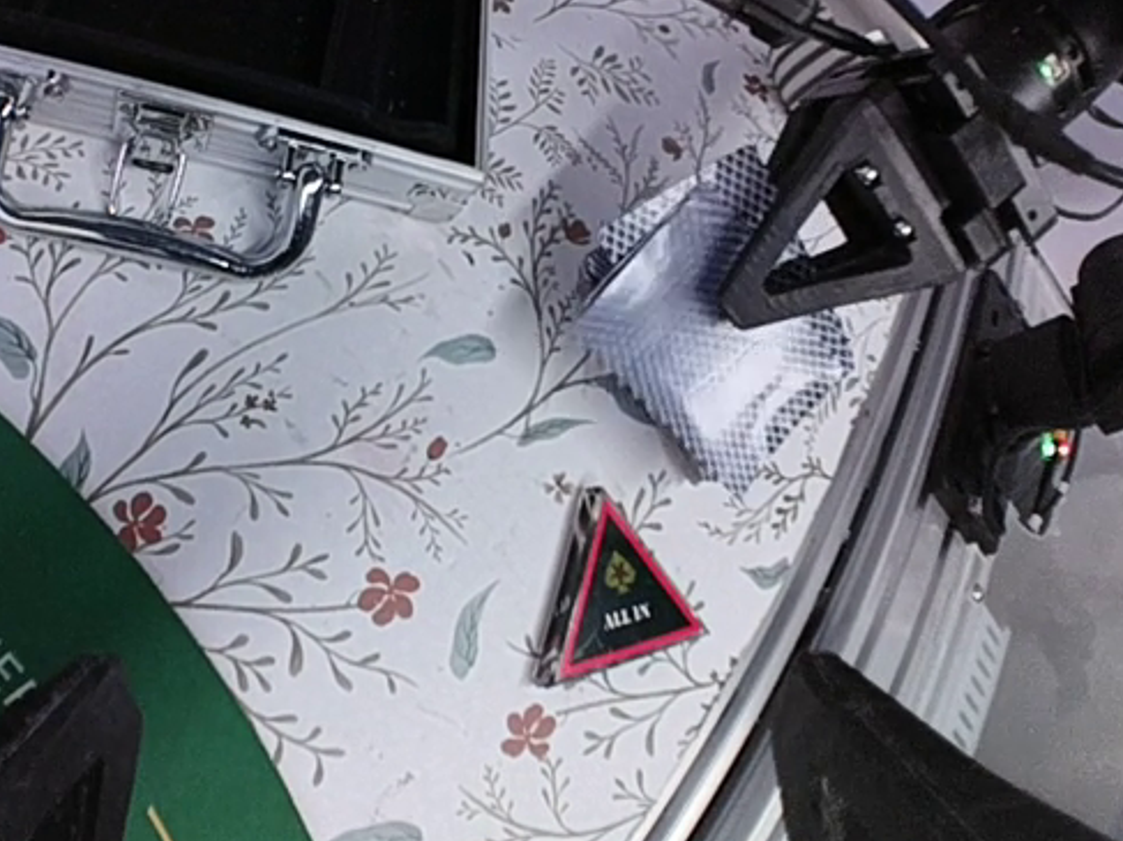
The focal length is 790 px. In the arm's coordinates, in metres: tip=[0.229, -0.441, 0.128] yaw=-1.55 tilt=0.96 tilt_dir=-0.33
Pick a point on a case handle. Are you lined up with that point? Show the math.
Case handle: at (127, 236)
Where the gripper would land if it went straight down: (258, 670)
Error right in the picture ≈ -0.052 m
Error up in the picture ≈ 0.115 m
Picture right, in the arm's axes = (cos(yaw), sin(yaw)) = (cos(-1.55), sin(-1.55)) = (0.021, -1.000)
Picture up, in the arm's axes = (-sin(yaw), cos(yaw)) = (1.000, 0.021)
Move = error right × picture right + error up × picture up = -0.052 × (0.021, -1.000) + 0.115 × (1.000, 0.021) = (0.114, 0.054) m
Target = tip + move = (0.229, -0.441) + (0.114, 0.054) = (0.343, -0.387) m
Distance to move = √(0.114² + 0.054²) = 0.126 m
Lined up (within 0.02 m)? 0.126 ≥ 0.02, so no
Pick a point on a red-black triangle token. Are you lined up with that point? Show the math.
Red-black triangle token: at (621, 611)
Where the gripper would land if it went straight down: (258, 670)
Error right in the picture ≈ 0.111 m
Error up in the picture ≈ 0.019 m
Picture right, in the arm's axes = (cos(yaw), sin(yaw)) = (cos(-1.55), sin(-1.55)) = (0.021, -1.000)
Picture up, in the arm's axes = (-sin(yaw), cos(yaw)) = (1.000, 0.021)
Move = error right × picture right + error up × picture up = 0.111 × (0.021, -1.000) + 0.019 × (1.000, 0.021) = (0.021, -0.111) m
Target = tip + move = (0.229, -0.441) + (0.021, -0.111) = (0.250, -0.552) m
Distance to move = √(0.021² + (-0.111)²) = 0.113 m
Lined up (within 0.02 m)? 0.113 ≥ 0.02, so no
